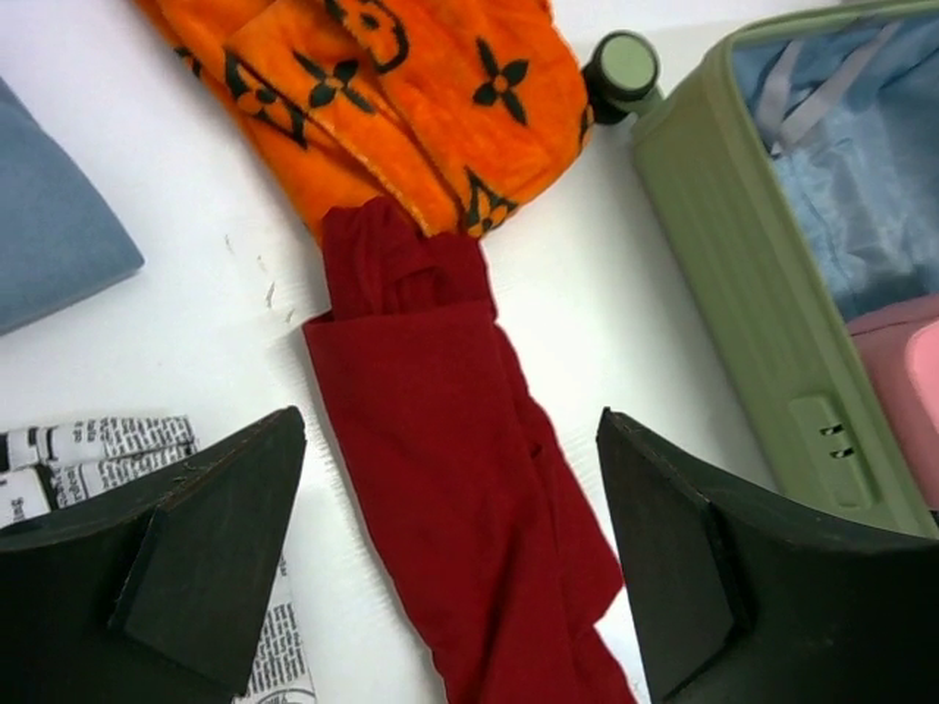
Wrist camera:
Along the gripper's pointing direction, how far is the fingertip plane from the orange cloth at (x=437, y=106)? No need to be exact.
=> 28 centimeters in the pointing direction.
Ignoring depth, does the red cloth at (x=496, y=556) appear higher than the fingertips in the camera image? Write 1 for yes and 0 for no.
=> 0.
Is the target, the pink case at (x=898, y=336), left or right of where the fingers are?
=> For the pink case at (x=898, y=336), it's right.
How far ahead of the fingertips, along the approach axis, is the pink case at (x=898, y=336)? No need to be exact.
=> Close to 16 centimeters.
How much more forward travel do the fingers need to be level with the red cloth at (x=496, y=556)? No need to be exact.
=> 4 centimeters.
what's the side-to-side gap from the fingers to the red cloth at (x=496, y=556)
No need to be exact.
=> Probably 2 centimeters right.
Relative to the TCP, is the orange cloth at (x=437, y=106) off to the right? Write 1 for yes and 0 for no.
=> 0
